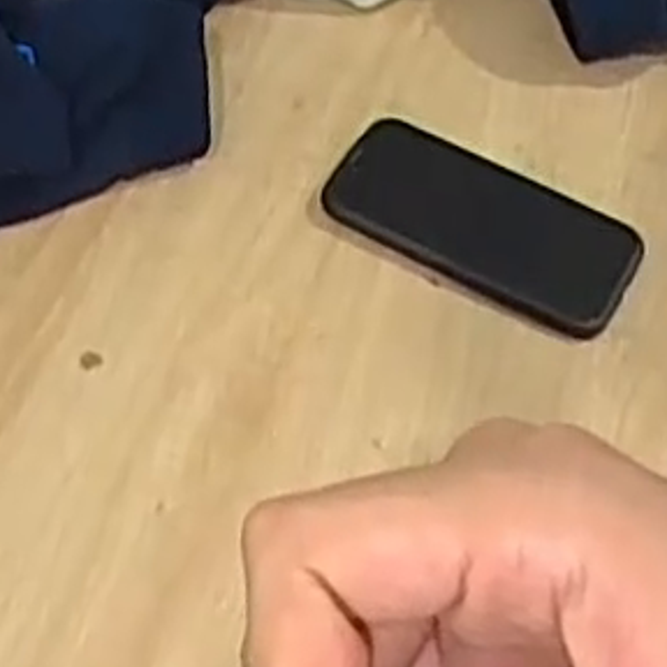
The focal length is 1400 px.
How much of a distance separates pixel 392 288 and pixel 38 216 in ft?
0.587

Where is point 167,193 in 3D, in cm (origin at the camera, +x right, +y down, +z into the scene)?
(-8.4, -7.1, 70.6)

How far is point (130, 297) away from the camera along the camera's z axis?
662 millimetres

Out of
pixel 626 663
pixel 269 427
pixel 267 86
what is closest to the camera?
pixel 626 663

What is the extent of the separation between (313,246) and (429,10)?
0.195m

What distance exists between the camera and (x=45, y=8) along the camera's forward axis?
719 millimetres

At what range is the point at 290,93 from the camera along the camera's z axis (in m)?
0.768

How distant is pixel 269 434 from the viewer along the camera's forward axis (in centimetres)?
62.9

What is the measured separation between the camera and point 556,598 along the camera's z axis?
226 millimetres

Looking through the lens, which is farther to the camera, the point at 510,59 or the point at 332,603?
the point at 510,59

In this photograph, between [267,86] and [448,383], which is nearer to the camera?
[448,383]

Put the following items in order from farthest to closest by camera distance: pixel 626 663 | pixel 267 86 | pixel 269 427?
1. pixel 267 86
2. pixel 269 427
3. pixel 626 663

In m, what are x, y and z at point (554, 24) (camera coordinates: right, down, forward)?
(0.129, -0.181, 0.816)

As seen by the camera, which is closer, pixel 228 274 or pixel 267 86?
pixel 228 274

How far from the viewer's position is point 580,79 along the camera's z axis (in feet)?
2.633

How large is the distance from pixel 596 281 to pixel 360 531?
0.486 metres

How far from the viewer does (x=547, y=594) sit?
0.739ft

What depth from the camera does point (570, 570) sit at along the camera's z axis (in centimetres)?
22.4

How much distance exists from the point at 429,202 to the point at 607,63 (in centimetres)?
17.1

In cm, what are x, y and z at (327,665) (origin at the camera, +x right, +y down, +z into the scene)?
(-0.1, 5.2, 22.7)

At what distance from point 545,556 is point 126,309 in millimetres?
455

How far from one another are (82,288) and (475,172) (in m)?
0.216

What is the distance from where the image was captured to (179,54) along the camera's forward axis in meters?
0.711
